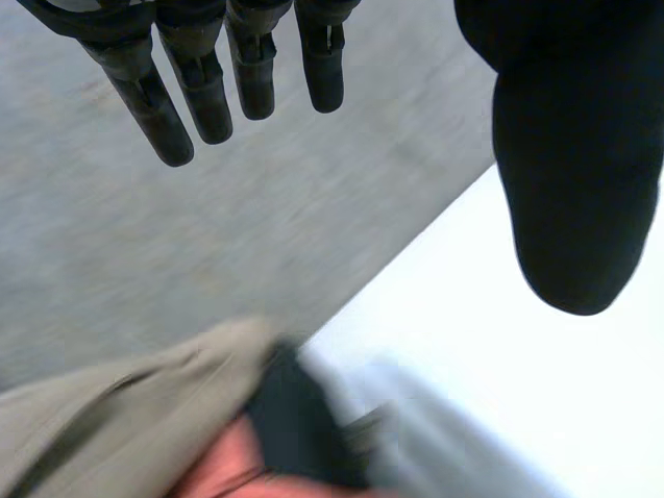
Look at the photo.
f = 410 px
So how far away from us is pixel (94, 344) in this picture, in mm?
Answer: 500mm
Length of the straight line joining pixel (364, 386) and pixel (533, 383), in mm?
Answer: 164mm
Give the depth of pixel (533, 383) relative to the camera. In mm, please.
Answer: 255mm
Length of the straight line joining pixel (333, 189) and pixel (31, 323), in mm?
Answer: 408mm
I'd like to know how much farther pixel (31, 323) is than pixel (364, 386) from where the camera is. In mm, please.
Answer: 99mm
Distance of pixel (142, 242) from the lens, in mm?
Answer: 509mm
Please report the distance between the lens and pixel (544, 473). In mm, please.
Answer: 208mm
How far does the camera sit from pixel (333, 189), in mm?
Answer: 575mm
